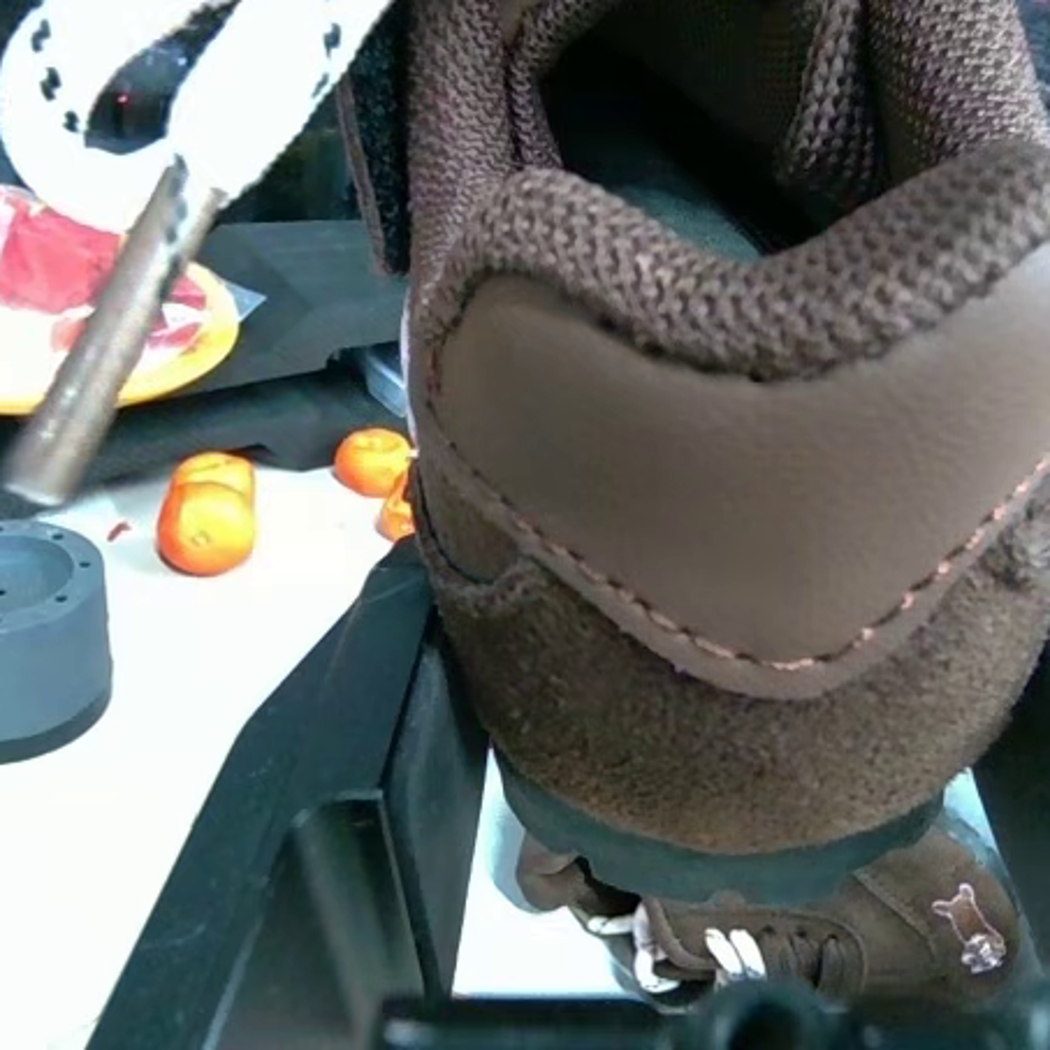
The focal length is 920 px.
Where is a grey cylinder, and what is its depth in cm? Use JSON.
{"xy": [5, 633], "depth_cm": 29.5}
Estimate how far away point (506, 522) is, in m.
0.061
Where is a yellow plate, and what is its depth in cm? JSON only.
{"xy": [40, 311], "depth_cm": 38.9}
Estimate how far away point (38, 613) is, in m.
0.302
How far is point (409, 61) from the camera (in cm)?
6.9
